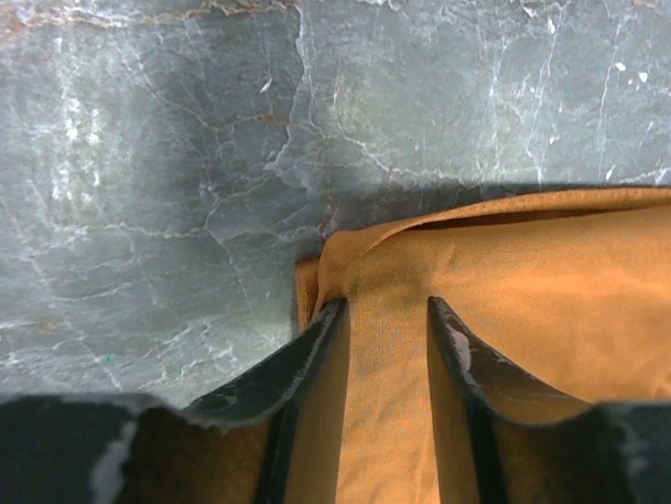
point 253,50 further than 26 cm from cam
No

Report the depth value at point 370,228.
About 14.2 cm

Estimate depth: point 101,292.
About 13.3 cm

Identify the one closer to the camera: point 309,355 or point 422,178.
Point 309,355

